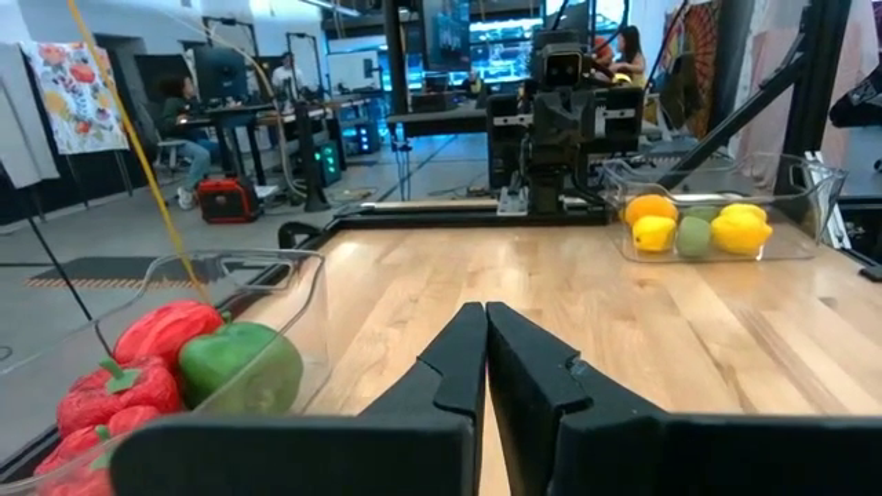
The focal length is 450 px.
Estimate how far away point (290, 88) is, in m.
4.219
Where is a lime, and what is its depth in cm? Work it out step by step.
Location: (696, 228)
Edges: (693, 217), (693, 256)
Size in the image = 256 - 217 = 39 px
Physical size ≈ 5.2 cm
Distance = focal length × physical size / size in the image = 450 × 5.2 / 39 = 60.0 cm
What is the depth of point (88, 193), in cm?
506.6
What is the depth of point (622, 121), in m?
0.563
